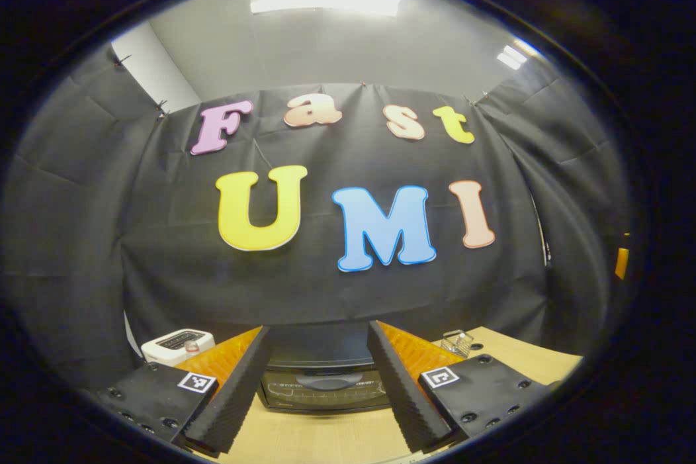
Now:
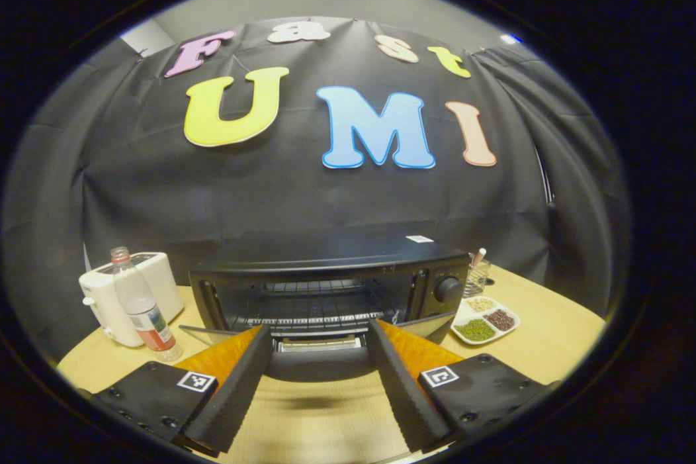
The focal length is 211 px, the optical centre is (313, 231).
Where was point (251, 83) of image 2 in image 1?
[274, 184]
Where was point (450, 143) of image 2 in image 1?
[451, 229]
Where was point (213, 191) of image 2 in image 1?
[247, 286]
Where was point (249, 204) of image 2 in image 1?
[278, 299]
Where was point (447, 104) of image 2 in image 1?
[450, 186]
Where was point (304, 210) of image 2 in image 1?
[324, 305]
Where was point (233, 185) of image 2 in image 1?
[265, 282]
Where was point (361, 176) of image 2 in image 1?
[371, 275]
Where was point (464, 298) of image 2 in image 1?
hidden
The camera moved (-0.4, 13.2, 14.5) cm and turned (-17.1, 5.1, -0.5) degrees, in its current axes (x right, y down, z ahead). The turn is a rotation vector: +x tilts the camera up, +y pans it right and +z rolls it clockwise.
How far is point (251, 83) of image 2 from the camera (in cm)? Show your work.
In image 1: (274, 184)
Lens distortion: too large to triangulate
Depth ~ 50.0 cm
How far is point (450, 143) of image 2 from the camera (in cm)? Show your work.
In image 1: (451, 229)
Lens distortion: too large to triangulate
Depth ~ 53.5 cm
